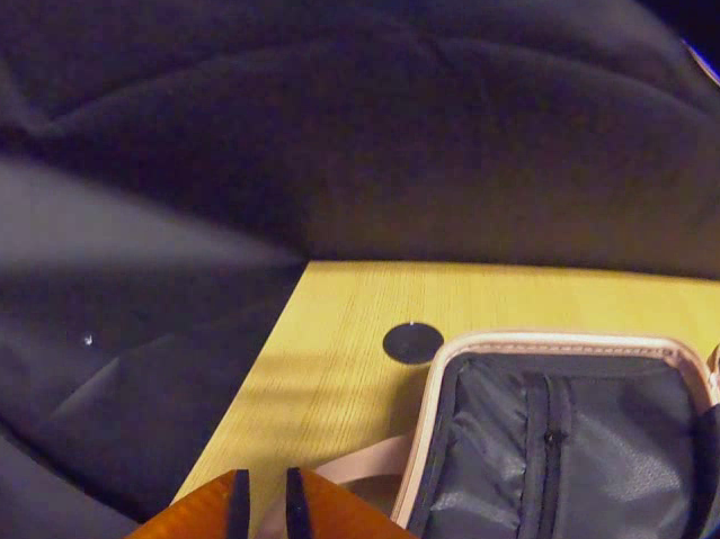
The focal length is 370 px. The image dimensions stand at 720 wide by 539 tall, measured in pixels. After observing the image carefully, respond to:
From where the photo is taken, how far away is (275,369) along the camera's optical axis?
0.278 metres

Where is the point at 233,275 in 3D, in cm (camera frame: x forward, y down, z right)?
(37.0, 0.6, -13.5)

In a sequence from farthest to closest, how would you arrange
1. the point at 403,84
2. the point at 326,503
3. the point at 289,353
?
the point at 289,353
the point at 403,84
the point at 326,503

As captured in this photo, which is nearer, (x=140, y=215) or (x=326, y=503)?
(x=326, y=503)

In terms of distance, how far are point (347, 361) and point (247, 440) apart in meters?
0.106

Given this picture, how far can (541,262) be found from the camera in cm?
34.0

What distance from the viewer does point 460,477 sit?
150 millimetres

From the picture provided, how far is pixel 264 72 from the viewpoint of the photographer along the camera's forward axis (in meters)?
0.206

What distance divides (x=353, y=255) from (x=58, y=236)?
31.5cm

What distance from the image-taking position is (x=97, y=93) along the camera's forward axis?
0.203 meters

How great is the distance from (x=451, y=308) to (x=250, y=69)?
27.1 centimetres

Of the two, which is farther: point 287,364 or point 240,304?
point 240,304

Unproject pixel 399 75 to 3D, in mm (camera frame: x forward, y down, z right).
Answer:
(206, -143, 35)

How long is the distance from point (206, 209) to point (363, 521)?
0.317 metres

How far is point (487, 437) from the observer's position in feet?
0.556

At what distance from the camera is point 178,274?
0.345 meters

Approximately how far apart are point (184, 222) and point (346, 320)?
19.2cm

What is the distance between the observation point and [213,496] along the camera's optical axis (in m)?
0.095

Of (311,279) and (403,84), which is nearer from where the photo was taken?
(403,84)

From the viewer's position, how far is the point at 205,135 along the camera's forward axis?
9.78 inches

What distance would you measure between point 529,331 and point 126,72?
1.140 feet

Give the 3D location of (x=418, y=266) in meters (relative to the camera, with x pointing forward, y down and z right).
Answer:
(0.368, -0.005, 0.061)

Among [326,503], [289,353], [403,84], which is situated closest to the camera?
[326,503]
